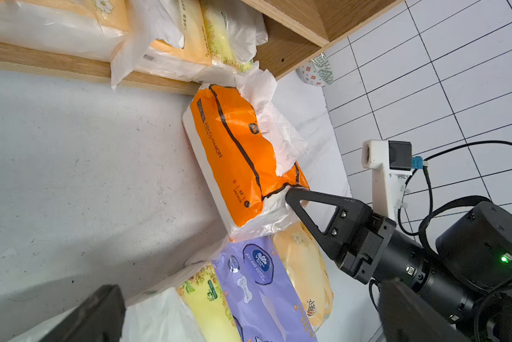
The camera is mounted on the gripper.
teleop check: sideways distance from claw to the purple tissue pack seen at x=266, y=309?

2.6 centimeters right.

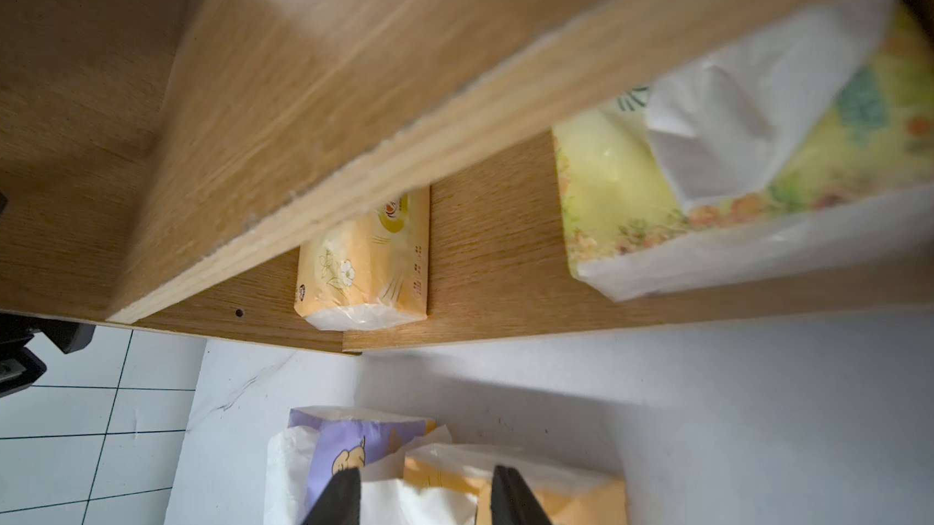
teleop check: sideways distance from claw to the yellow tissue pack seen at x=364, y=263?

3.9 centimeters left.

